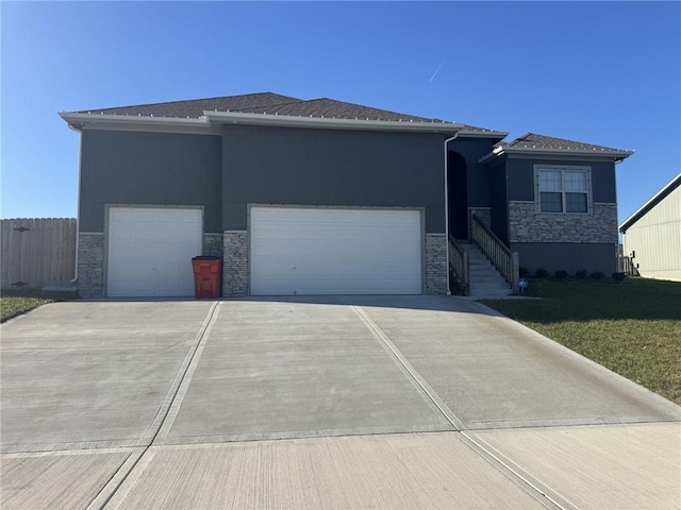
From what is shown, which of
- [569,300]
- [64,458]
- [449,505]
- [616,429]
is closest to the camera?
[449,505]

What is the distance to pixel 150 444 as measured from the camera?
16.1ft

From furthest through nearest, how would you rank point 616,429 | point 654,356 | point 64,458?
point 654,356 → point 616,429 → point 64,458

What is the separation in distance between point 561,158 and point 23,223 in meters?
16.8

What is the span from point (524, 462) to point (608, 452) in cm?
95

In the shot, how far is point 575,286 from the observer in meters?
15.4

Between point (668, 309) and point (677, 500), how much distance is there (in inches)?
352

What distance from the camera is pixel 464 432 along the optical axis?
5.28 meters

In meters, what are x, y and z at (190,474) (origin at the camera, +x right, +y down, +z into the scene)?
(-1.26, 1.86, 4.20)

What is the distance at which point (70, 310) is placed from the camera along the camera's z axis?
34.9ft

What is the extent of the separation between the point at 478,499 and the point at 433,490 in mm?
342

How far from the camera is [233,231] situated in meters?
13.0

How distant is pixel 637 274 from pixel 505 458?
25.1 m

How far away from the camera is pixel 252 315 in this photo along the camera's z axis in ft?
34.0

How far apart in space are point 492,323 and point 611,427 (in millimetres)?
4581

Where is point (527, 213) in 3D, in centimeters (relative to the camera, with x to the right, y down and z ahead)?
(637, -143, 1695)

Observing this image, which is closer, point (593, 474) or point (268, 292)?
point (593, 474)

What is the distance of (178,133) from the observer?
1367 cm

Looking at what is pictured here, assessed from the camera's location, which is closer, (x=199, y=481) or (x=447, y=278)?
(x=199, y=481)

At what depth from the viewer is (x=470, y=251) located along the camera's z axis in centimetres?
1652

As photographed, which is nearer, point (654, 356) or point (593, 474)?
point (593, 474)

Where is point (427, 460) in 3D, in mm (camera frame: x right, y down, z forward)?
(783, 1860, 4492)

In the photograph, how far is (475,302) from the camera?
480 inches
